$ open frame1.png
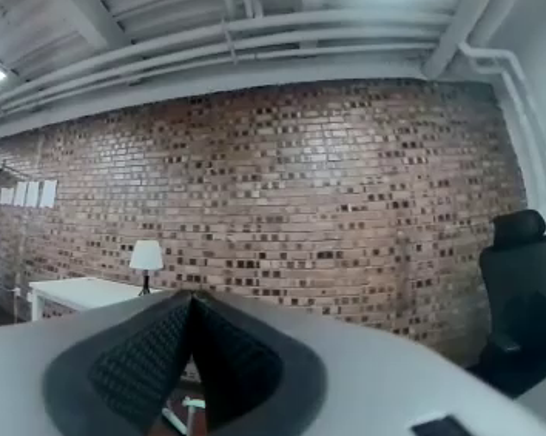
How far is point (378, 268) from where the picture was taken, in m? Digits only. 1.56
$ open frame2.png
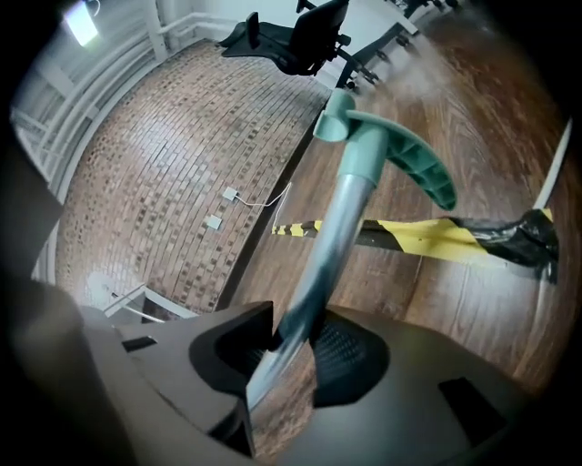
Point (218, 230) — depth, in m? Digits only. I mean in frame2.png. 0.95
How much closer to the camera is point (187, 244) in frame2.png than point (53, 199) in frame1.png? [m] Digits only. 0.65
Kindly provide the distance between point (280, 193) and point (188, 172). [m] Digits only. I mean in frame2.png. 0.75
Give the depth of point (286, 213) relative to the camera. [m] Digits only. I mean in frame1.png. 1.58
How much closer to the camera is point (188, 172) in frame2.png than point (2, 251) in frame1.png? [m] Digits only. 0.59
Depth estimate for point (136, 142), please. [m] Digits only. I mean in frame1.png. 1.60
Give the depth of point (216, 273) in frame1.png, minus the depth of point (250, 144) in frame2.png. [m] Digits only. 0.52
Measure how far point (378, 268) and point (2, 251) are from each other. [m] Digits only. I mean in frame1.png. 3.53
